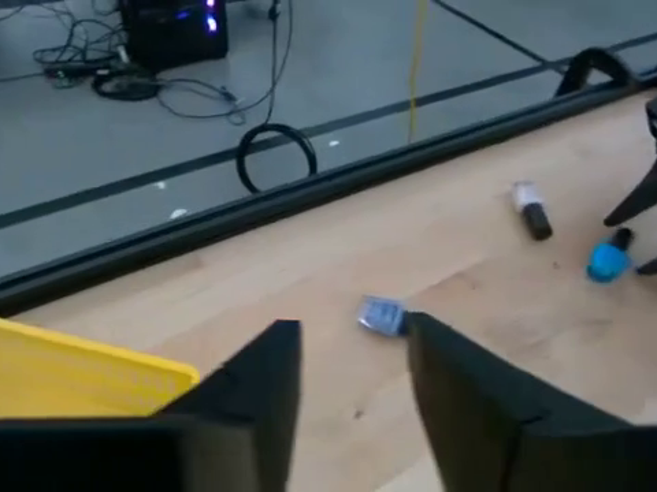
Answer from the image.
Input: How far does the TCP still need to travel forward to reach the level of the blue bottle near (608, 260)?
Output: 226 mm
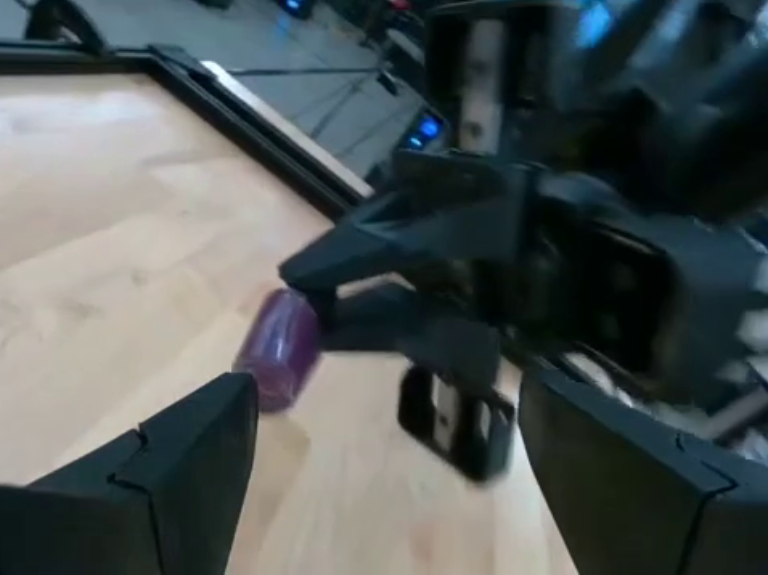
Input: How far does the TCP still need to travel forward to reach the level of the purple bottle near (278, 352)?
Output: 18 mm
